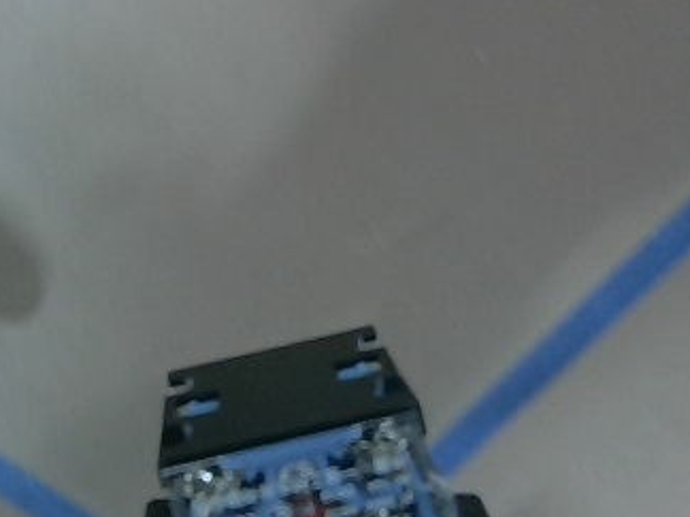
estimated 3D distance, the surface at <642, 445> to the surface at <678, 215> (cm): 5.8
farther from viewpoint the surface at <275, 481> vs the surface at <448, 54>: surface at <448, 54>
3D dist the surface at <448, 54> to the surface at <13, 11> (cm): 8.8
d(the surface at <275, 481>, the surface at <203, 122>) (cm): 9.6
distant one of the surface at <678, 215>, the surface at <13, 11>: surface at <678, 215>
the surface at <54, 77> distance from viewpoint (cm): 19.4
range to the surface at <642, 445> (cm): 24.6
